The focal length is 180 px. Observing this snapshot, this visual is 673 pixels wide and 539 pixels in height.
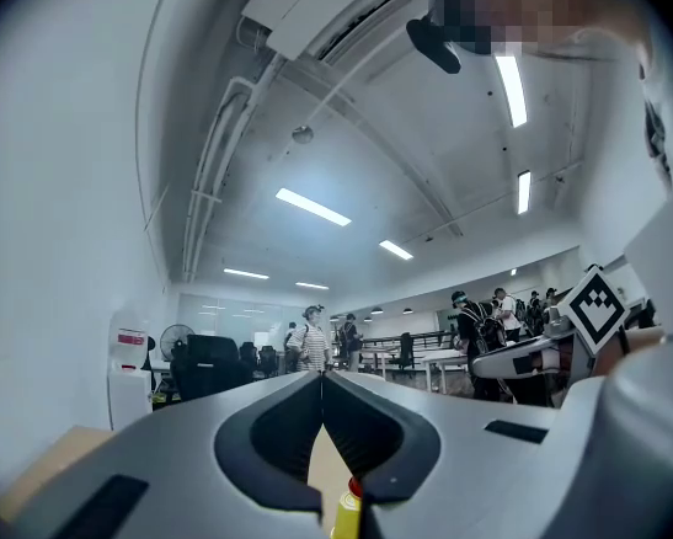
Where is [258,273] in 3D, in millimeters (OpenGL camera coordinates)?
(-2054, -103, -4679)

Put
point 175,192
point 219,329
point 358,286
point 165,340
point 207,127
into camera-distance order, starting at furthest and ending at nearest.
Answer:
point 358,286 → point 219,329 → point 165,340 → point 175,192 → point 207,127

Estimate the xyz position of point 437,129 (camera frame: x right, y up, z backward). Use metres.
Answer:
(1.398, 1.925, -2.076)

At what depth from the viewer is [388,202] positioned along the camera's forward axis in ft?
12.026

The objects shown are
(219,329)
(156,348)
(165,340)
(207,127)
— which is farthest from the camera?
(219,329)

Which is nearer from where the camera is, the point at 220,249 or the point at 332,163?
the point at 332,163

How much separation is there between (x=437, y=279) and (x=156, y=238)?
5.958 metres

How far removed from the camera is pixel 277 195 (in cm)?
214.3

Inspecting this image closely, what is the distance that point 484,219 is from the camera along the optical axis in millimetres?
4115

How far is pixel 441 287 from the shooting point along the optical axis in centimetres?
466.9

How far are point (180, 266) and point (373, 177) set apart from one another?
5065 mm

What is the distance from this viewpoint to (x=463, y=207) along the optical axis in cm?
365.1

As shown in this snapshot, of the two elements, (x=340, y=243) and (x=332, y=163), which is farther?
(x=340, y=243)

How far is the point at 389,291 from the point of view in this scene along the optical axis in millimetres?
5442

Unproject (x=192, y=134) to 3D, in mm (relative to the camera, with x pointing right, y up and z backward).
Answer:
(-1742, 1710, -1646)

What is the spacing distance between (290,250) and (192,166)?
345.9 cm

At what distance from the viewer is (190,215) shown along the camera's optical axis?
6.798 feet

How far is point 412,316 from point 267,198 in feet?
16.758

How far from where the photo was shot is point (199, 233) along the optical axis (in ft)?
8.296

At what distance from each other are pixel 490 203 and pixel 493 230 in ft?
4.873

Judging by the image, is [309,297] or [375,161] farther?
[309,297]

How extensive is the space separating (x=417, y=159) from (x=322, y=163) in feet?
4.807

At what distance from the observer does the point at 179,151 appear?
159.6 cm
